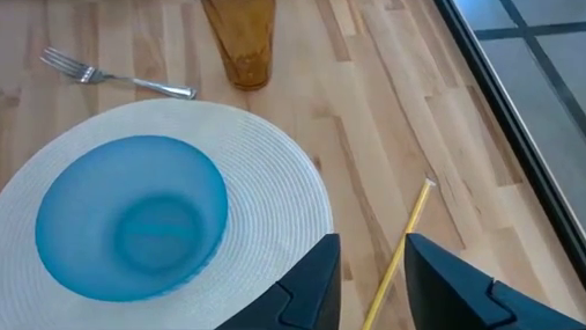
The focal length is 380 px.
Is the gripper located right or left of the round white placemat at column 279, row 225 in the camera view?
right
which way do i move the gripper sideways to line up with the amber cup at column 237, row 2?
left
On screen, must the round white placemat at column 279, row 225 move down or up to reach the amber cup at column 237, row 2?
up
